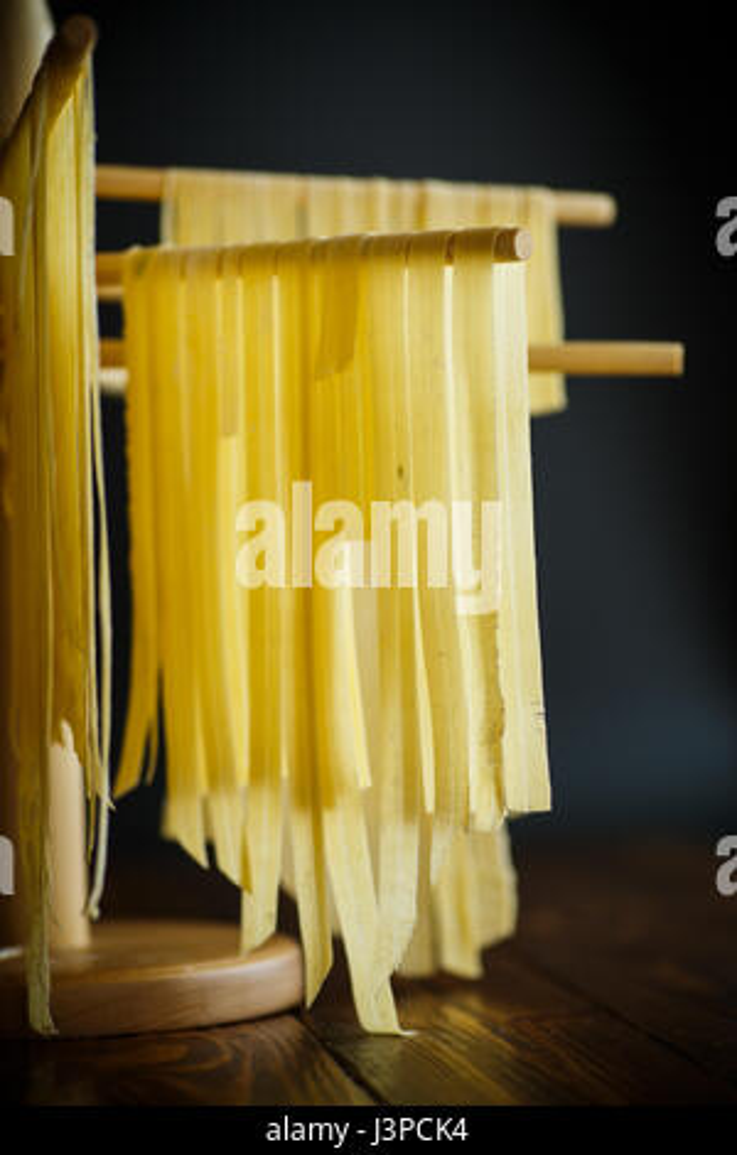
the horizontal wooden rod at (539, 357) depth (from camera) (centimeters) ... 71
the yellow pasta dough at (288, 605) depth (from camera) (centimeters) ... 69
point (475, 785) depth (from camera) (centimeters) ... 66
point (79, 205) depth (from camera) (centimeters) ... 65
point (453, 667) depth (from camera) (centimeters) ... 66
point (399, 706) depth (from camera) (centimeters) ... 67
